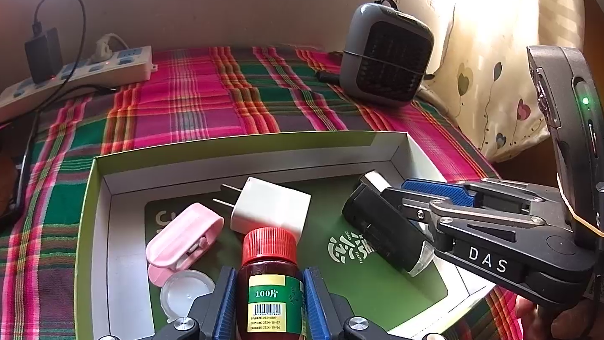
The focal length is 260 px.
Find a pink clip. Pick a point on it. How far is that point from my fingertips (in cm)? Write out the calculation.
Where the fingertips would meet: pixel (267, 274), depth: about 13.1 cm
Pink clip: pixel (184, 237), depth: about 12.0 cm
Ahead = object depth - fingertip depth = 12.0 - 13.1 = -1.1 cm
Right of the fingertips: about -4.0 cm
Down from the fingertips: about -2.0 cm
Straight-line distance = sqrt(ahead^2 + right^2 + down^2) = sqrt((-1.1)^2 + (-4.0)^2 + (-2.0)^2) = 4.6 cm
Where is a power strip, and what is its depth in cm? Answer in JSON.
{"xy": [74, 76], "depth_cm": 22.0}
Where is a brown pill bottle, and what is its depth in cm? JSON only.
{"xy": [271, 300], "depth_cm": 10.1}
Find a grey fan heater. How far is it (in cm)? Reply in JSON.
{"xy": [389, 55], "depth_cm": 24.9}
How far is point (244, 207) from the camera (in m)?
0.140
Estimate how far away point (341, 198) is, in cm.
18.3
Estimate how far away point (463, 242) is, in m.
0.090
